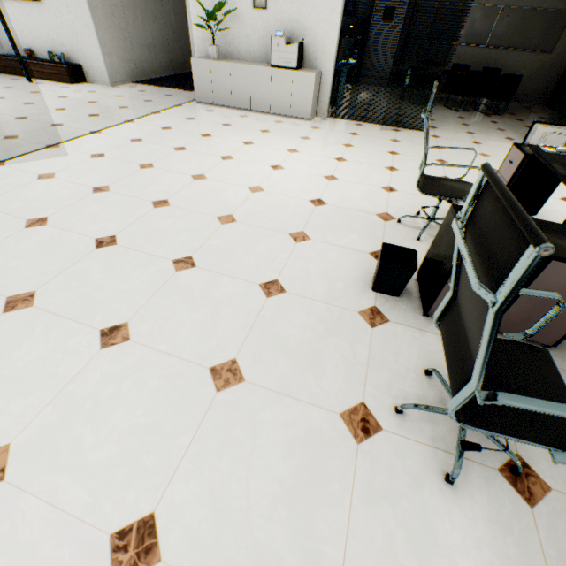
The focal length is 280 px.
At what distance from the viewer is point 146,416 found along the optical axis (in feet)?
4.58

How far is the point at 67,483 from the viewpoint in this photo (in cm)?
118

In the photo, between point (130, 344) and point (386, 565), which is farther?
point (130, 344)

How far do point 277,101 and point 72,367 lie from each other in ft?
19.6

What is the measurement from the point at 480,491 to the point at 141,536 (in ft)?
4.67

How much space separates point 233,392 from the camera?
4.96ft

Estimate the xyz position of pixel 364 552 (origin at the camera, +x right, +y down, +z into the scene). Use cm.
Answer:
(31, 103, 108)

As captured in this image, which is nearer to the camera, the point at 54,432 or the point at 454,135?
the point at 54,432

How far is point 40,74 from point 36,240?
7685 mm

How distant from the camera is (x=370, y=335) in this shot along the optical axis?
185 centimetres

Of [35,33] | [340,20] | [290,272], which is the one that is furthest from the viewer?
[35,33]

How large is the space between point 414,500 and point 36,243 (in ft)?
10.1

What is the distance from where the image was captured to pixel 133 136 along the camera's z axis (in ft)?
14.4

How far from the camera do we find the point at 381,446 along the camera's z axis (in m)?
1.36

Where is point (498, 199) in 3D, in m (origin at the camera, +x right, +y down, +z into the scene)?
(0.61, -0.24, 0.80)

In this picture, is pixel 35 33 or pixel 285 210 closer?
pixel 285 210

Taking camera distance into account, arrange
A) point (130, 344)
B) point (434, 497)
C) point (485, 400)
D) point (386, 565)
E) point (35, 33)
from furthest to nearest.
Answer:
point (35, 33)
point (130, 344)
point (434, 497)
point (386, 565)
point (485, 400)

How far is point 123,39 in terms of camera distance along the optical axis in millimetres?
6996

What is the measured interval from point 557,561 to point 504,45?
1261cm

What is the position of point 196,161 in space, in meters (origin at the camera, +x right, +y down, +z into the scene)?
(-1.17, -1.65, 3.84)

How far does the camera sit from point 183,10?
8578mm

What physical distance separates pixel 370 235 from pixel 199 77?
221 inches

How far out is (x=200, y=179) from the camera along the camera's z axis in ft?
11.3
